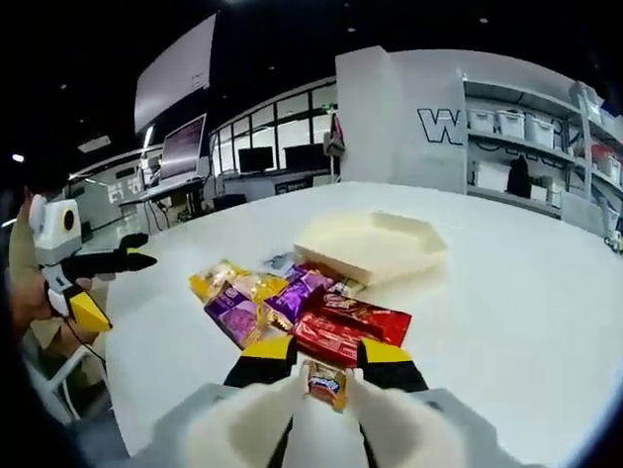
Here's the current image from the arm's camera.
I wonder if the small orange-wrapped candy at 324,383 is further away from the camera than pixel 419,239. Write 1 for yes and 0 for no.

0

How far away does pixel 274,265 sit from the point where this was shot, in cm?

around 25.6 cm

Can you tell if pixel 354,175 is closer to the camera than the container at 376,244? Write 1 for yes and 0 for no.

0

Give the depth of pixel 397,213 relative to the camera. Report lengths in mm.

around 502 mm

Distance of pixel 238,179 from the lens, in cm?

around 256.7 cm

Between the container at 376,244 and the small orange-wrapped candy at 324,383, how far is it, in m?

around 0.239 m

